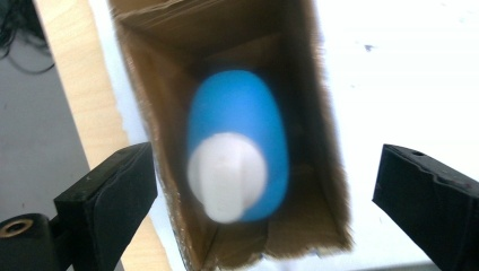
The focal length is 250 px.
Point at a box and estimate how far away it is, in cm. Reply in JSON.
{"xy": [157, 113], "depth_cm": 14.2}
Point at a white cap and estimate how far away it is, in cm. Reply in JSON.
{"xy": [226, 174], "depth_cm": 9.6}
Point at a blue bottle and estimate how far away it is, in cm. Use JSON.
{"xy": [237, 136], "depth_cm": 10.1}
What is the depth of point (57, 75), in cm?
103.3
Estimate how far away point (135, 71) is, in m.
0.131
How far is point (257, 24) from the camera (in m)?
0.203
